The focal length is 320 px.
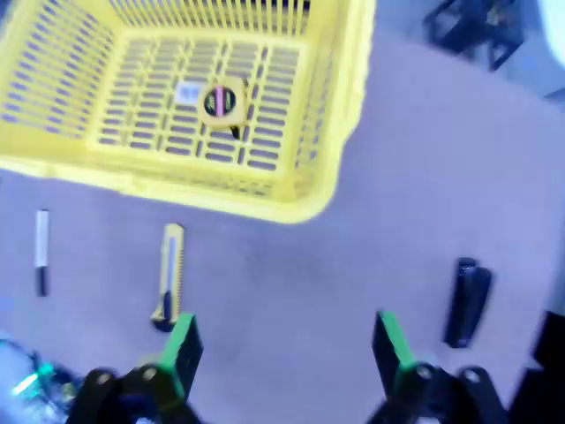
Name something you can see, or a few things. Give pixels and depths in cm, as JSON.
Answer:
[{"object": "tape measure", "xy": [220, 102], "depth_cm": 35.2}]

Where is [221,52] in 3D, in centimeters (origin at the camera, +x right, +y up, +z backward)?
(-8.1, 21.8, -37.5)

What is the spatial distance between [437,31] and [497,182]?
1.23m

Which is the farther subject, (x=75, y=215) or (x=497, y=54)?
(x=497, y=54)

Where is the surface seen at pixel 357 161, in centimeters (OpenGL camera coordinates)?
(9.0, 7.2, -38.2)

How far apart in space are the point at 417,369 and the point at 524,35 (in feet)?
4.52

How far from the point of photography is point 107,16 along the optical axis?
323mm

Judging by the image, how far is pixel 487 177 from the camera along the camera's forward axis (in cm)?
37.9

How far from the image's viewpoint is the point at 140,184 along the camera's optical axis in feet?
0.63

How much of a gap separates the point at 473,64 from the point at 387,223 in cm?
27.4

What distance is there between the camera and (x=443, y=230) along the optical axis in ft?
1.26

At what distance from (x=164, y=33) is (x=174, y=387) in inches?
17.31

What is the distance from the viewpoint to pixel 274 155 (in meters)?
0.38

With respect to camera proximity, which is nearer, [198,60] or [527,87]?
[198,60]

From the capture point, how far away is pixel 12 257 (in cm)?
39.7

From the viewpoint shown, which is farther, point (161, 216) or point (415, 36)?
point (415, 36)

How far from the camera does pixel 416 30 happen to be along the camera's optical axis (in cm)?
122.9

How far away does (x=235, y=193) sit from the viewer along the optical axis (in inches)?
7.90
